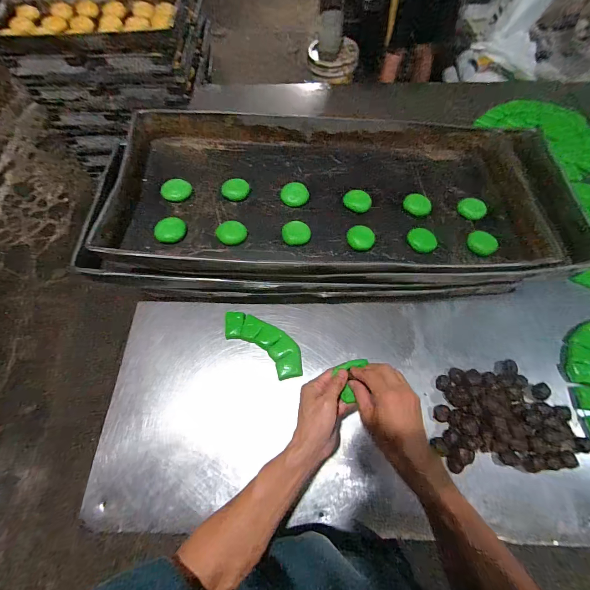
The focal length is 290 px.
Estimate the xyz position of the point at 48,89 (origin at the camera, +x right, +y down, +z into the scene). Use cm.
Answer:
(-102.4, -85.4, 122.4)

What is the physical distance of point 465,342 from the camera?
0.584m

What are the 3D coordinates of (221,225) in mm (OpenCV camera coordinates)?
(-138, -131, 555)

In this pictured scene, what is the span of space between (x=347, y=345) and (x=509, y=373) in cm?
30.4

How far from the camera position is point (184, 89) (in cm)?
137.7

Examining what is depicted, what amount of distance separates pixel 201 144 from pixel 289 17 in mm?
1574

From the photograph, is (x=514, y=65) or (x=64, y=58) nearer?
(x=64, y=58)

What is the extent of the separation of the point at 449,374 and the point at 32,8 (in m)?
2.052

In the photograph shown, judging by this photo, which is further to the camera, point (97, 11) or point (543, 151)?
point (97, 11)

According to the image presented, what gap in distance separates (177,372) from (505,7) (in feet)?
8.588

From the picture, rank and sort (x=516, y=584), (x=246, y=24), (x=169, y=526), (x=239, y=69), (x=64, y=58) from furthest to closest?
(x=239, y=69)
(x=246, y=24)
(x=64, y=58)
(x=169, y=526)
(x=516, y=584)

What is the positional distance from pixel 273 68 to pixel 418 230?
1821 mm

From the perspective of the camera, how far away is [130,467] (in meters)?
0.508

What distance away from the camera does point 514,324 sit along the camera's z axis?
0.586m

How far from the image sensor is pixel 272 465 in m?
0.363

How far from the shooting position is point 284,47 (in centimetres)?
176.1

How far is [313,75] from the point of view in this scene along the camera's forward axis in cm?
177.8

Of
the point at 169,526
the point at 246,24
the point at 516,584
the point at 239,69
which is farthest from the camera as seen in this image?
the point at 239,69

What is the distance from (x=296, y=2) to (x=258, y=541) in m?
2.260

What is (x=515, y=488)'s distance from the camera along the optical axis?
48.0cm

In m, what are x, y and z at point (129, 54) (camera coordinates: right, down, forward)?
(-0.730, -1.056, 1.295)

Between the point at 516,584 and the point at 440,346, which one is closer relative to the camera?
the point at 516,584

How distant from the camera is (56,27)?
1.227 meters
